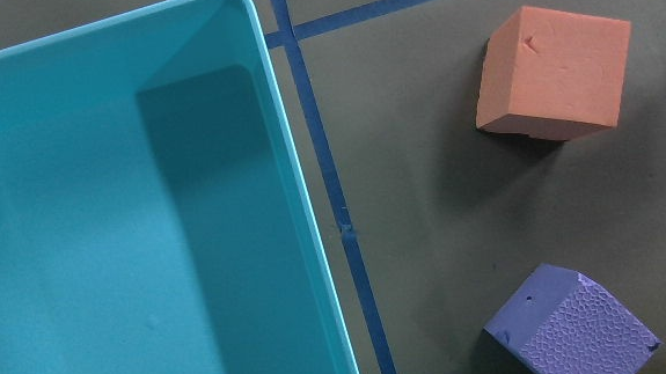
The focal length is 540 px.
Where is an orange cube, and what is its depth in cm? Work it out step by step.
Pixel: (554, 66)
Edge pixels: (483, 65), (622, 84)
Apparent span = sqrt((622 - 483)**2 + (84 - 65)**2) = 140 px
Real span ~ 8.2 cm
Depth = focal length * real span / apparent span = 540 * 8.2 / 140 = 31.6 cm
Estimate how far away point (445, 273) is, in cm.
36.6
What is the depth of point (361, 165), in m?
0.363
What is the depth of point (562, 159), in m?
0.363
